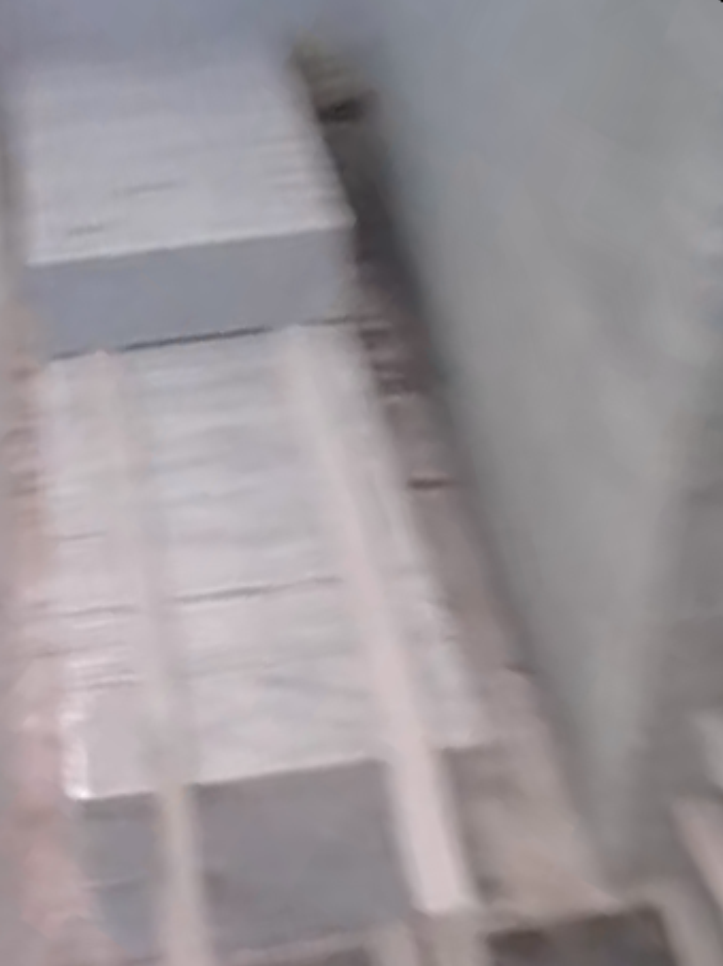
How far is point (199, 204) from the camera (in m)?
1.386
